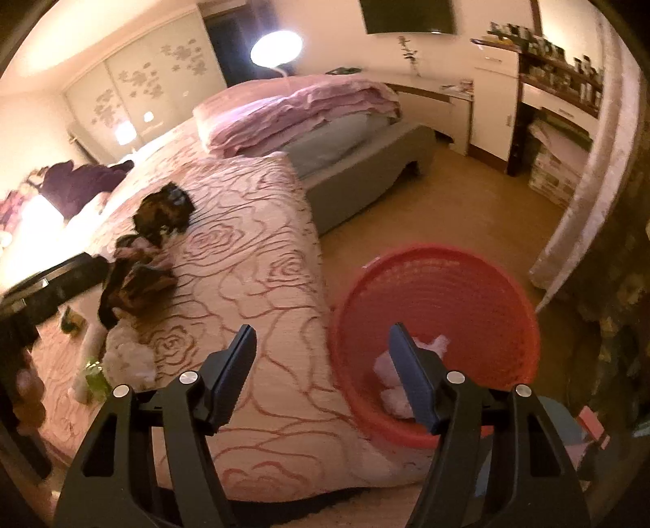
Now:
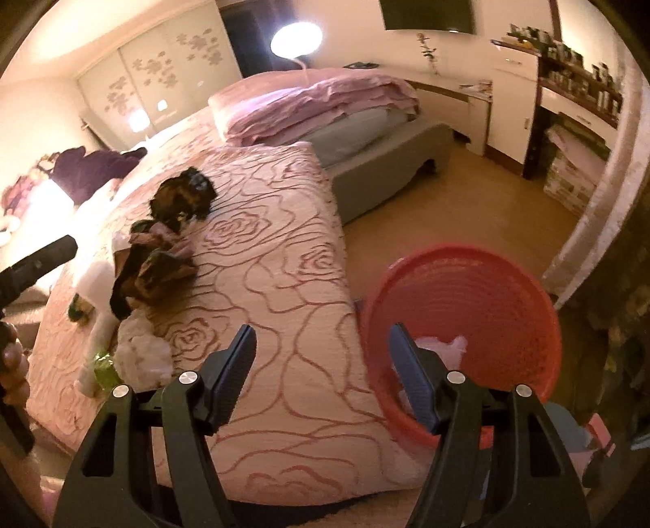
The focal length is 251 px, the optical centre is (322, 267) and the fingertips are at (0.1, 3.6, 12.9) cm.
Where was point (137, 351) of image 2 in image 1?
[123, 358]
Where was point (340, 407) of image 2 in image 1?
[305, 406]
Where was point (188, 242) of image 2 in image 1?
[167, 255]
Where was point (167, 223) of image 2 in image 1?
[149, 237]
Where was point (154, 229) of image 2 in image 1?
[136, 244]
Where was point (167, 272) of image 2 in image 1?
[148, 284]
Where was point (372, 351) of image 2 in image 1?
[344, 353]
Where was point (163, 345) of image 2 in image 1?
[147, 352]
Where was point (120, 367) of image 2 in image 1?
[108, 372]
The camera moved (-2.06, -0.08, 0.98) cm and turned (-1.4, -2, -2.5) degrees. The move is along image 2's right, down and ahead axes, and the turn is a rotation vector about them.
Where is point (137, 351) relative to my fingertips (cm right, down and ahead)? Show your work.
In image 1: (123, 358)
Lens distortion: too large to triangulate
Depth ≈ 14.2 cm
Right of the camera ≈ -13.9 cm
Down from the camera ≈ 6.3 cm
Offset = (right, down, depth) - fingertips = (-13.9, 6.3, 14.2) - (0.1, 3.6, 12.9) = (-14.0, 2.7, 1.3) cm
If I closed now, would that point be between the fingertips? no
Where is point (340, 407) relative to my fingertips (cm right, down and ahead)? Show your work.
In image 1: (305, 406)
Lens distortion: too large to triangulate
Depth ≈ 13.5 cm
Right of the camera ≈ 1.1 cm
Down from the camera ≈ 8.5 cm
Offset = (right, down, depth) - fingertips = (1.1, 8.5, 13.5) - (0.1, 3.6, 12.9) = (1.0, 4.9, 0.6) cm
If I closed now, would that point be between the fingertips? no
